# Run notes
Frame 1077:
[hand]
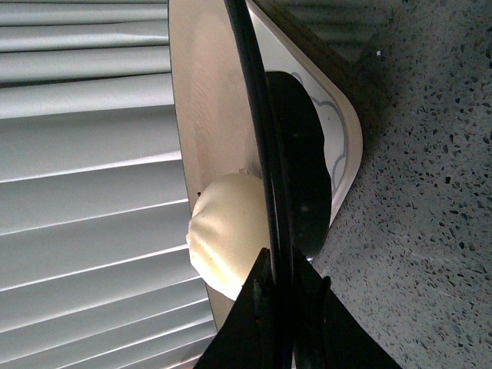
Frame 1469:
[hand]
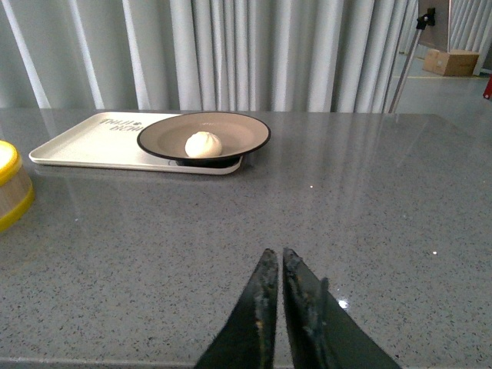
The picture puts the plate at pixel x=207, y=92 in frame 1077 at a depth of 21 centimetres.
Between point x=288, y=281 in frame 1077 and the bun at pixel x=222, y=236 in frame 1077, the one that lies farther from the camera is the bun at pixel x=222, y=236 in frame 1077.
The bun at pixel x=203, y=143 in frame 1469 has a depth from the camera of 47 centimetres.
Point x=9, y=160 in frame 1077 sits 46 centimetres from the camera.
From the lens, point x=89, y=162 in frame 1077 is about 50 centimetres away.
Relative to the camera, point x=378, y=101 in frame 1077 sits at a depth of 14 centimetres.
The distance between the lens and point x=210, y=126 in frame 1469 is 60 centimetres.
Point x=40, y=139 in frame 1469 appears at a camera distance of 64 centimetres.
